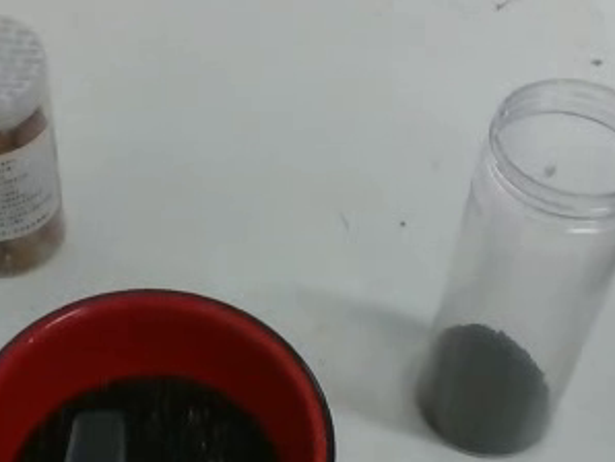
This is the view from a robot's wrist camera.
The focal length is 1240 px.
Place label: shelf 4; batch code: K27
Operator: Can you tell how far the spot at pixel (x=283, y=452) is from the camera, in inches? Use a full sentence.
Robot: The distance between the lens and the spot at pixel (x=283, y=452) is 21.4 in.
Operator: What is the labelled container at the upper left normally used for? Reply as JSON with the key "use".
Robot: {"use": "storing its contents"}
Operator: How far away does the spot at pixel (x=164, y=118) sit from the point where this was shot, in inches? Use a full sentence.
Robot: Seen from the camera, the spot at pixel (x=164, y=118) lies at a depth of 28.2 in.
Operator: Does the bowl @ (x=143, y=454) lie beyond 10 in of the camera? Reply YES or NO.
Robot: YES
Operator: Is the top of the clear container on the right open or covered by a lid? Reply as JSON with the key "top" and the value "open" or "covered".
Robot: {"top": "open"}
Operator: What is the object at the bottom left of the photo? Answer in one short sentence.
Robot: It is a red bowl with a dark rim.
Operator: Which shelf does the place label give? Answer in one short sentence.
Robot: The place label gives shelf 4.
